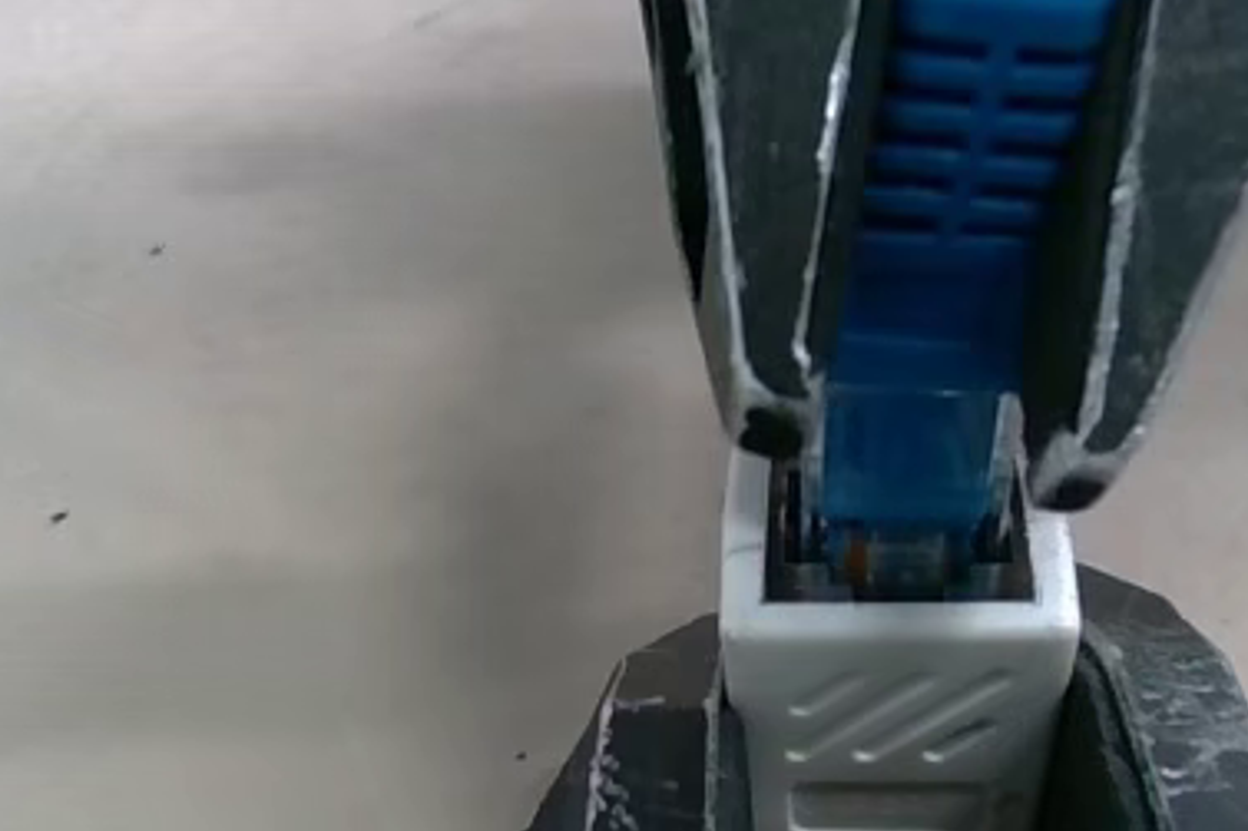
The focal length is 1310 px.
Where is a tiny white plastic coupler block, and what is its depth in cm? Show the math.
Location: (895, 716)
Endpoints: (726, 692), (1057, 705)
Span in the image = √((1057 - 726)² + (705 - 692)²) = 331 px
True span ≈ 2.0 cm
Depth = focal length × true span / span in the image = 1310 × 2.0 / 331 = 7.9 cm
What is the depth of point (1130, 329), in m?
0.060
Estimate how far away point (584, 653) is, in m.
0.112
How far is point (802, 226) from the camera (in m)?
0.061
